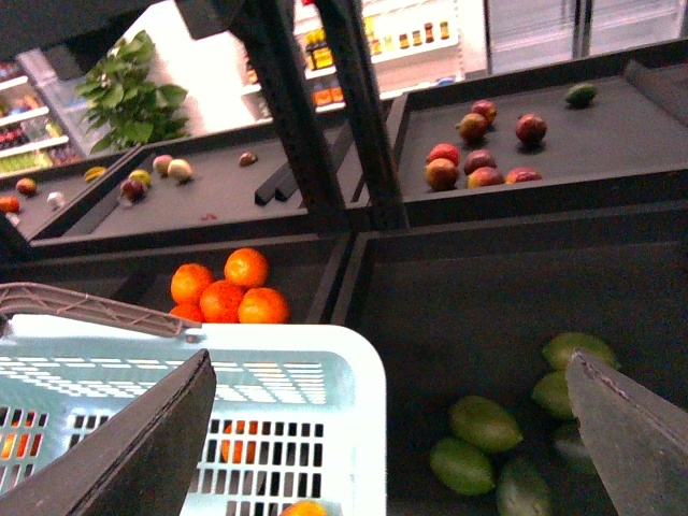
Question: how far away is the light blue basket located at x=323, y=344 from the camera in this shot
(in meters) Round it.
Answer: ~0.28 meters

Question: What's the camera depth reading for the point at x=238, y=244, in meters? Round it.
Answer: ~1.00 meters

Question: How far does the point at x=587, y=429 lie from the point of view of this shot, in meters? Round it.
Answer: ~0.09 meters

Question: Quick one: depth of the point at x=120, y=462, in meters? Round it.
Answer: ~0.07 meters

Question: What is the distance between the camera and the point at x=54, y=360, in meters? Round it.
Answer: ~0.34 meters

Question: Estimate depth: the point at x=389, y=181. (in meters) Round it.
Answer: ~0.83 meters

